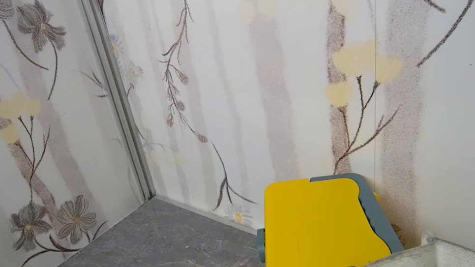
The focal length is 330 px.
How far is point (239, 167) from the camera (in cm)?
70.4
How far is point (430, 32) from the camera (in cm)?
39.9
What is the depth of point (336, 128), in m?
0.53
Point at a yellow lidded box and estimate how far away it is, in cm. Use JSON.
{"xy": [318, 241], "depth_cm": 41.7}
